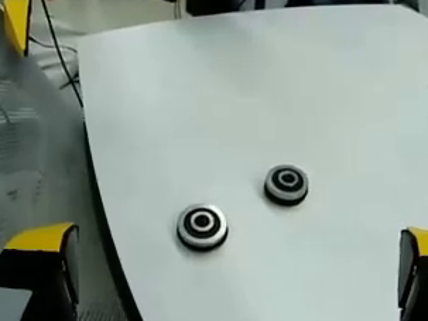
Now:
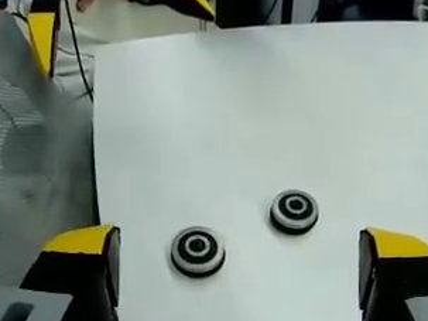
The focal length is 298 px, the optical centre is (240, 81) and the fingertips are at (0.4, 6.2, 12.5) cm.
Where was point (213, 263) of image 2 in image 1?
[217, 237]
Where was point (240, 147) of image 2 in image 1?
[229, 128]
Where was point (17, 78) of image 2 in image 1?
[8, 74]
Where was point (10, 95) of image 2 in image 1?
[4, 91]
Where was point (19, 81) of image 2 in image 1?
[10, 77]
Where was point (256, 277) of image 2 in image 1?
[253, 250]
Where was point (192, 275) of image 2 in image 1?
[198, 249]
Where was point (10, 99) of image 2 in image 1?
[4, 95]
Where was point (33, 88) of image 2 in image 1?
[23, 83]
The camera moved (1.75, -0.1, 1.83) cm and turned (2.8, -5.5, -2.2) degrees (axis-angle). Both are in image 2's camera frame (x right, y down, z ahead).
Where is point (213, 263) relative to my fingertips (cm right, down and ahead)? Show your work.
Same point in image 1: (217, 237)
Lens distortion: noticeable, but triangulation still works here
Without the rotation = (217, 237) rotated by (-2.8, 5.5, 2.2) degrees = (239, 255)
Shift in x = 239 - 213 = 26 px
Pixels from centre = 239 - 240 = -1 px
Depth = (focal length * move right - pixels from centre * move ahead) / shift = (298 * 1.75 - (-1) * 1.83) / 26 = (521.5 - (-1.83)) / 26 = 523.33 / 26 = 20.1 cm
Right of the camera: about -2.1 cm
Down from the camera: about 14.1 cm
From the fingertips = (right, down, depth) - fingertips = (-2.1, 14.1, 20.1) - (0.4, 6.2, 12.5) = (-2.5, 7.9, 7.6) cm
Between the fingers? no
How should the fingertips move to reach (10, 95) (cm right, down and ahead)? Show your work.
Same point in image 1: (4, 91)
Lens distortion: noticeable, but triangulation still works here
Without the rotation = (4, 91) rotated by (-2.8, 5.5, 2.2) degrees = (47, 96)
Shift in x = 47 - 10 = 37 px
Pixels from centre = 47 - 240 = -193 px
Depth = (focal length * move right - pixels from centre * move ahead) / shift = (298 * 1.75 - (-193) * 1.83) / 37 = (521.5 - (-353.19)) / 37 = 874.69 / 37 = 23.6 cm
Right of the camera: about -23.3 cm
Down from the camera: about 1.4 cm
From the fingertips = (right, down, depth) - fingertips = (-23.3, 1.4, 23.6) - (0.4, 6.2, 12.5) = (-23.7, -4.8, 11.1) cm
Between the fingers? no
